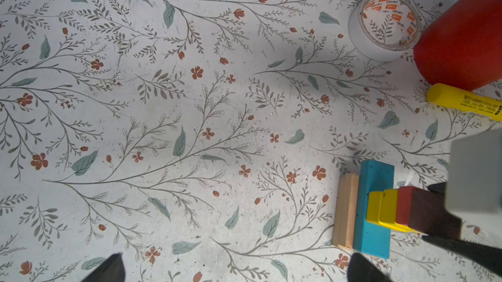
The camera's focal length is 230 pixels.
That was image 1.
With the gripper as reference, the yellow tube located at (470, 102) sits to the right.
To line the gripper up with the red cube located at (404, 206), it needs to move 14.1 centimeters right.
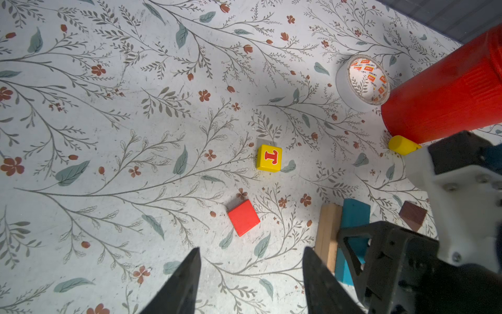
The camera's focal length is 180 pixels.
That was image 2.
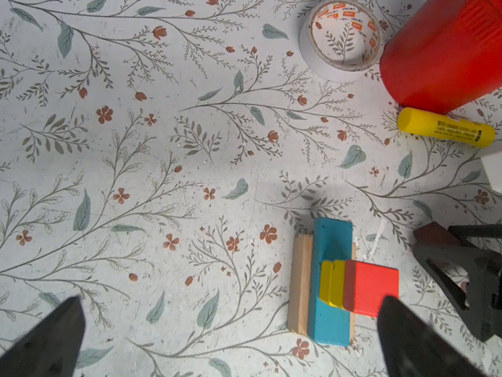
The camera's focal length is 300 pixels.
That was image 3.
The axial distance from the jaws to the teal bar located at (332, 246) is 12.6 centimeters.
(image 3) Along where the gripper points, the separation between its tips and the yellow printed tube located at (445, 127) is 22.7 centimeters.
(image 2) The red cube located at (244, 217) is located 11.9 centimeters from the end effector's fingertips.
